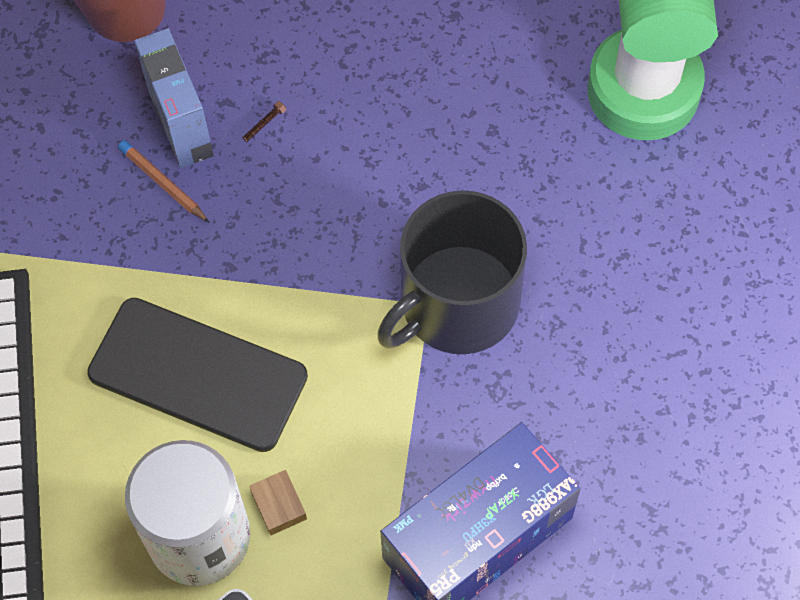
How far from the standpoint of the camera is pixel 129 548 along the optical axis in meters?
1.233

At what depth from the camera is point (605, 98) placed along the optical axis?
134.0 cm

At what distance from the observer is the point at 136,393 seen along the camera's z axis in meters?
1.272

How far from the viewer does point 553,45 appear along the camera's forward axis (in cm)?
139.9

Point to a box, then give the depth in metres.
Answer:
(480, 520), 1.163 metres

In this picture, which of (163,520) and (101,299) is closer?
(163,520)

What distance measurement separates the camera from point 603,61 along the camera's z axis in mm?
1352

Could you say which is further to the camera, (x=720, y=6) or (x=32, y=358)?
(x=720, y=6)

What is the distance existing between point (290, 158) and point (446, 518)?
34.7 centimetres

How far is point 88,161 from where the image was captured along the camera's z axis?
1.361m

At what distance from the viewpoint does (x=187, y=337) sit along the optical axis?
4.231ft

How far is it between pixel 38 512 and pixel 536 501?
360 mm

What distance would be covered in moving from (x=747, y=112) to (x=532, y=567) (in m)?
0.414

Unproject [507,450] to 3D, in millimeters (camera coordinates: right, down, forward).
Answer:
(74, 104, 1183)

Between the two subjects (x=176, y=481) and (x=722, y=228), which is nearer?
(x=176, y=481)

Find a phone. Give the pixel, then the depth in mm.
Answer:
(198, 374), 1278 mm

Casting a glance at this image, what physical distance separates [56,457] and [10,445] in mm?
35

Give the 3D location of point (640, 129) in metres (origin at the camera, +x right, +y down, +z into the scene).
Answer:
(0.188, -0.133, 1.343)

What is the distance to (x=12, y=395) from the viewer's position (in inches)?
49.87
